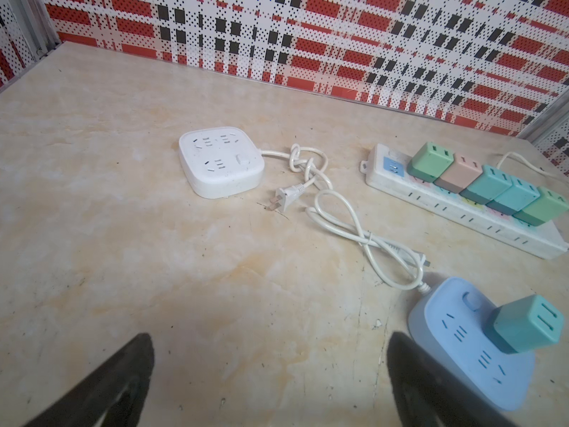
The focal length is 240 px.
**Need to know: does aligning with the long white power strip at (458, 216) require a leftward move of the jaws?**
no

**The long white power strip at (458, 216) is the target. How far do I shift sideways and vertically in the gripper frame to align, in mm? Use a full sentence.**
The gripper should go 292 millimetres to the right and 85 millimetres down.

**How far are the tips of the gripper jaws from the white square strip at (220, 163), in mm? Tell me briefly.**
approx 239 millimetres

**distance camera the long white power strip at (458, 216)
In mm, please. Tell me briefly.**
The depth is 367 millimetres.

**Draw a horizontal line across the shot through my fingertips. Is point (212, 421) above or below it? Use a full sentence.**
In the shot, point (212, 421) is below the fingertips.

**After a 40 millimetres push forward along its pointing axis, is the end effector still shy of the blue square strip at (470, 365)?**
yes

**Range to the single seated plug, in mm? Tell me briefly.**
Around 208 millimetres.

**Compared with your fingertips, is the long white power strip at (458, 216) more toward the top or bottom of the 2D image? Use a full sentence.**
The long white power strip at (458, 216) is nearer the top of the 2D image than the fingertips.

